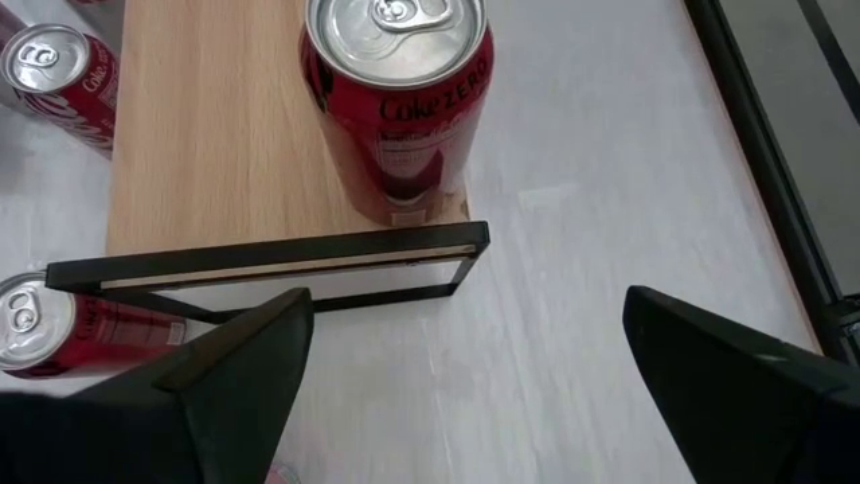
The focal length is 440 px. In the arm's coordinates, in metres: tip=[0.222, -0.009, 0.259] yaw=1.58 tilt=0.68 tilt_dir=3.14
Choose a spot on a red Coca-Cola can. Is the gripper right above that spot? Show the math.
Red Coca-Cola can: at (58, 62)
Spot straight below the gripper: (440, 369)
Error right in the picture ≈ -0.256 m
Error up in the picture ≈ 0.185 m
Picture right, in the arm's axes = (cos(yaw), sin(yaw)) = (cos(1.58), sin(1.58)) = (-0.009, 1.000)
Picture up, in the arm's axes = (-sin(yaw), cos(yaw)) = (-1.000, -0.009)
Move = error right · picture right + error up · picture up = -0.256 · (-0.009, 1.000) + 0.185 · (-1.000, -0.009) = (-0.183, -0.258) m
Goal = tip + move = (0.222, -0.009) + (-0.183, -0.258) = (0.039, -0.267) m
Length of the move = √((-0.183)² + (-0.258)²) = 0.316 m
Lined up (within 0.02 m)? 0.316 ≥ 0.02, so no
